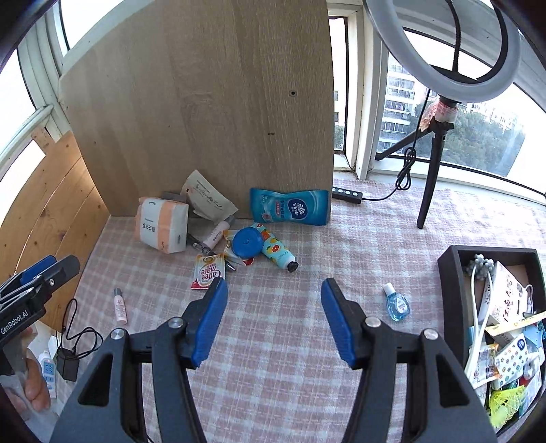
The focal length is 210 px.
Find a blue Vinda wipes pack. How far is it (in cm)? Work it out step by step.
Location: (290, 206)
Edge pixels: (250, 205), (327, 207)
Size in the image = sqrt((327 - 250)**2 + (207 - 205)**2) = 77 px
True size ~ 12.4 cm
Depth = focal length * true size / size in the image = 210 * 12.4 / 77 = 33.8 cm
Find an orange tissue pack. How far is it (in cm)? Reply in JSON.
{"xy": [162, 225], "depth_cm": 31.3}
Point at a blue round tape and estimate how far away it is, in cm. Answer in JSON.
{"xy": [247, 242], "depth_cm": 32.1}
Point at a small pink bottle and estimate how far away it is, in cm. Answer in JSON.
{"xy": [119, 305], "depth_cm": 28.2}
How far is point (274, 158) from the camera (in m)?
0.284
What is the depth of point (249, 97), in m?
0.229
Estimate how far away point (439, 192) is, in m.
0.348
